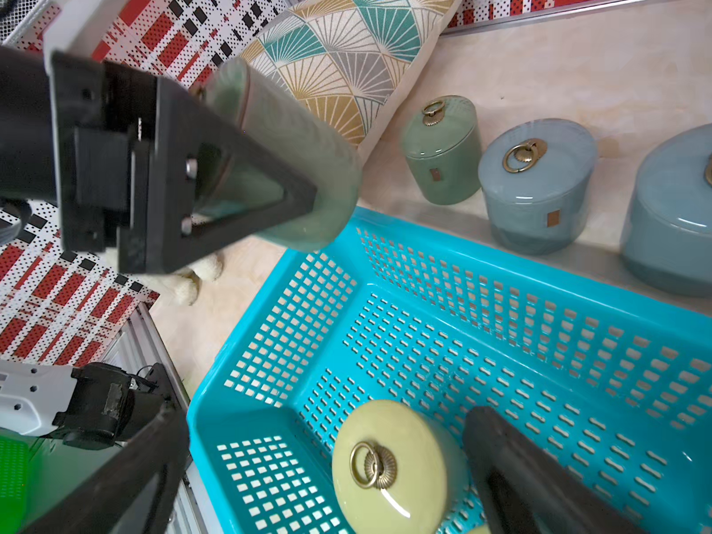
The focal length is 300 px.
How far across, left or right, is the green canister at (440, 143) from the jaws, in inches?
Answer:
That's 4.6in right.
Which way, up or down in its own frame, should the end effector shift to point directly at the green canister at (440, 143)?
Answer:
Go up.
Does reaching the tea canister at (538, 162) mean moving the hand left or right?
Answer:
Hmm, right.
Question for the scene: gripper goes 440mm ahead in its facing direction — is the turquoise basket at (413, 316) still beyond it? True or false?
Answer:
false
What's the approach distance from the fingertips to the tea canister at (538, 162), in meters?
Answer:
Something like 0.182m.
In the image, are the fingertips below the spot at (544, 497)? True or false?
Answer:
False.
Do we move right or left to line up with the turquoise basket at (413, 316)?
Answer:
Right, that's it.
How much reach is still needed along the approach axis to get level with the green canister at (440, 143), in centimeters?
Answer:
Looks like 26.3cm.
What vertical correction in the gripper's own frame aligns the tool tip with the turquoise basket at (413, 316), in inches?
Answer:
Move 4.2in down.
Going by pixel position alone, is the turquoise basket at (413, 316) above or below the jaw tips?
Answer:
The turquoise basket at (413, 316) appears above the jaw tips in the picture.
